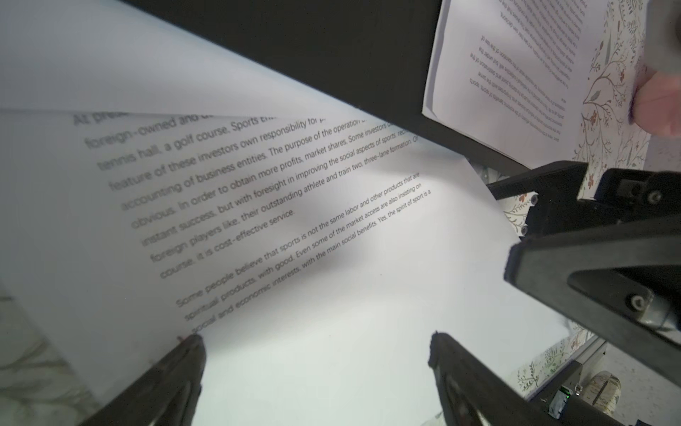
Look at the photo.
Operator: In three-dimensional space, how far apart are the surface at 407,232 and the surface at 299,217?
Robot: 6.8 cm
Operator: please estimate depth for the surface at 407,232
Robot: 13.6 cm
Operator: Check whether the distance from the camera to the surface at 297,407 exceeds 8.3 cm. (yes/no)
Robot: yes
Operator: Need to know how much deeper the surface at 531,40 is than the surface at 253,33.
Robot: 7.8 cm
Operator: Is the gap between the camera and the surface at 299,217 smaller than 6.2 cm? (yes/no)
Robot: no
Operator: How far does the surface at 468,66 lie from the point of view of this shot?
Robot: 13.3 cm
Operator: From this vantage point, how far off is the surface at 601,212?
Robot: 13.8 cm
